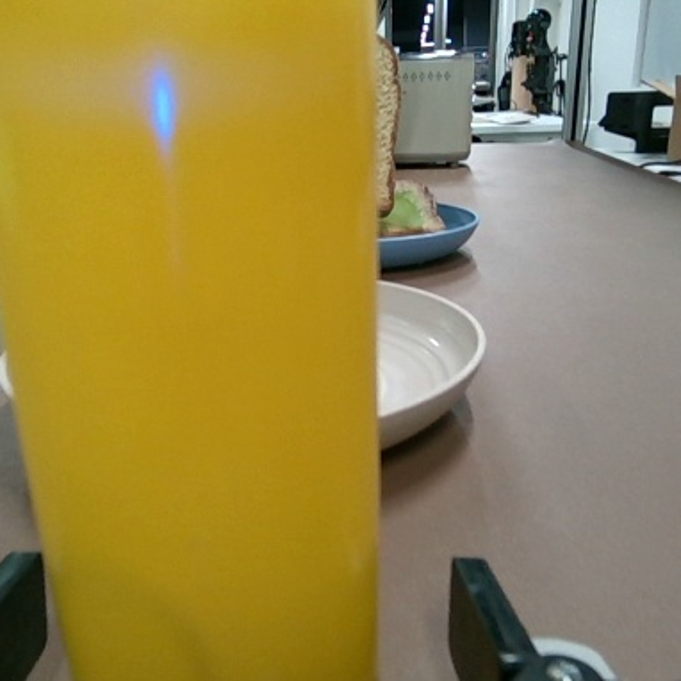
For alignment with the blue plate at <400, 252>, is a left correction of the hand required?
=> No.
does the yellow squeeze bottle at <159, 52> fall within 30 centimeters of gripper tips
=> Yes.
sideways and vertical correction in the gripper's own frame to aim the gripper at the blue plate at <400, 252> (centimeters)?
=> right by 8.3 / up by 6.9
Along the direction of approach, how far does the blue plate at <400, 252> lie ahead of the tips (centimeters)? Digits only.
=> 32.4
